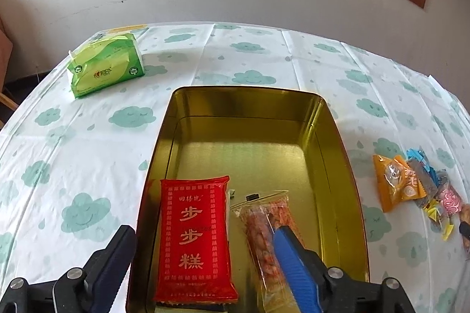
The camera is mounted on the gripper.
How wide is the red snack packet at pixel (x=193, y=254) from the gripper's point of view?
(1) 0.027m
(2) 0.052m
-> (2)
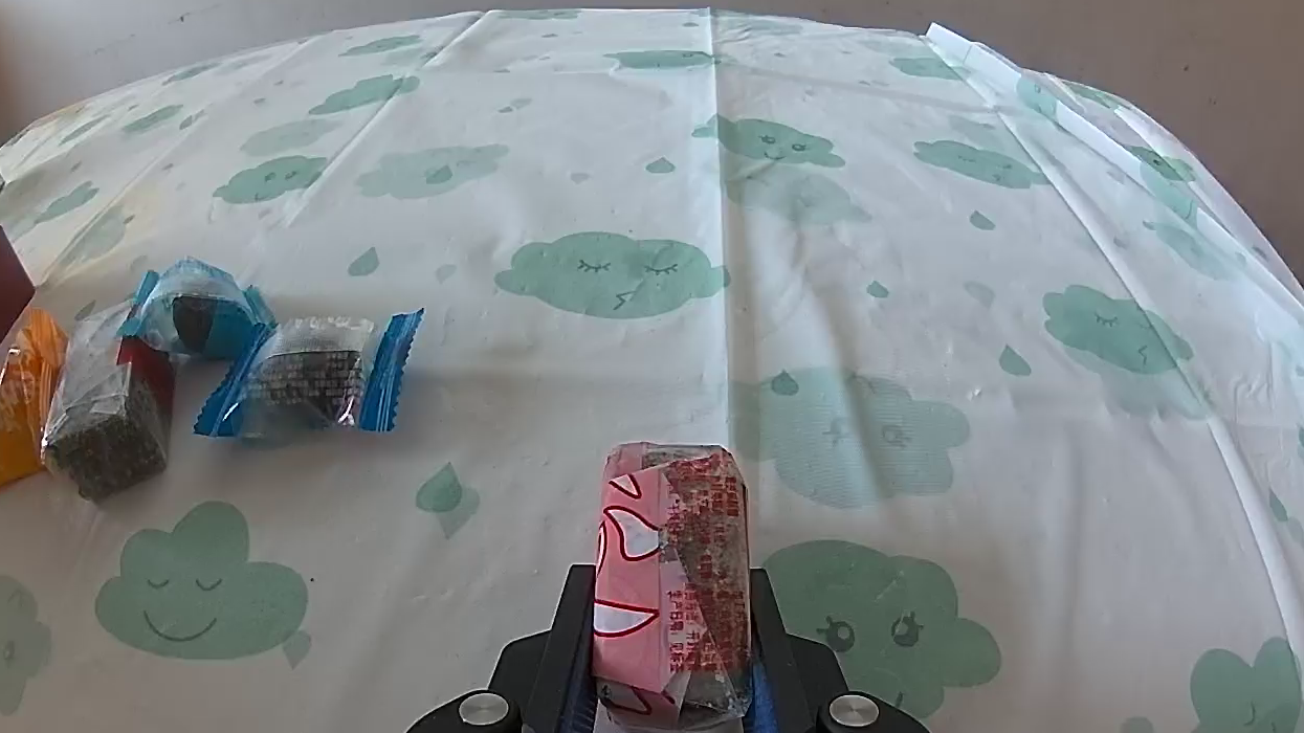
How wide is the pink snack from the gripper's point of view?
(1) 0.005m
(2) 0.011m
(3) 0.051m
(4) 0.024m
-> (4)
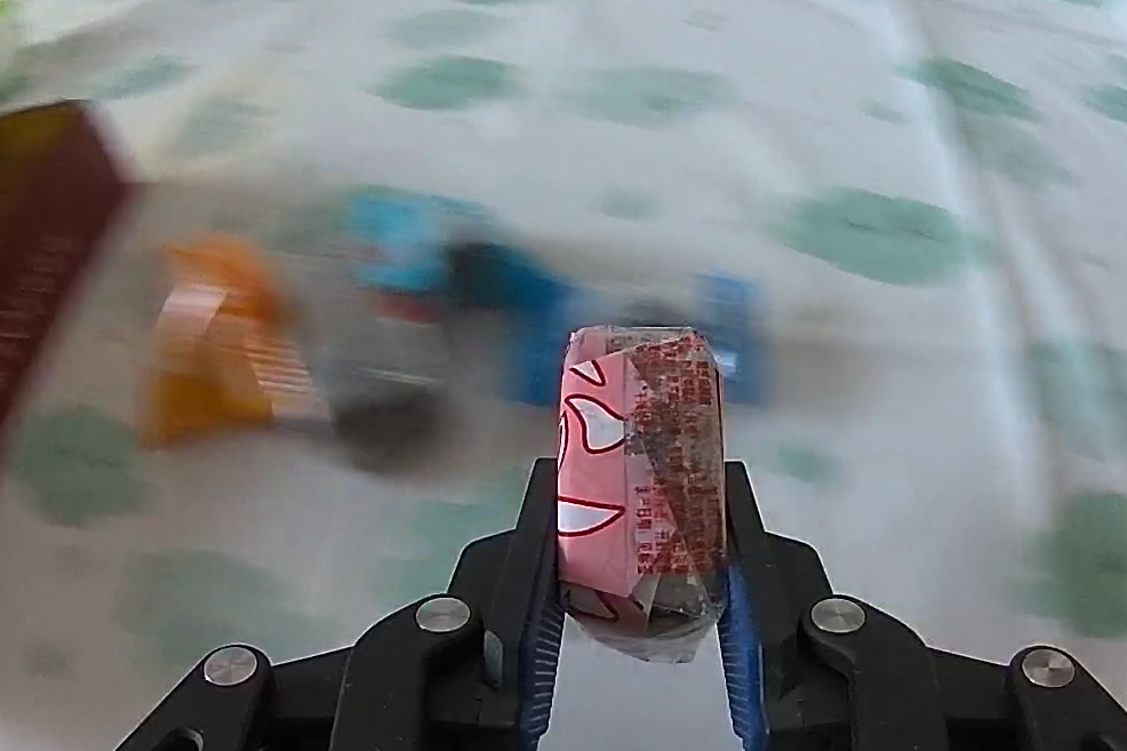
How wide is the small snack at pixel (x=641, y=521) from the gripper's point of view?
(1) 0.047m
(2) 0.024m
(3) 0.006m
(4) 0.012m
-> (2)
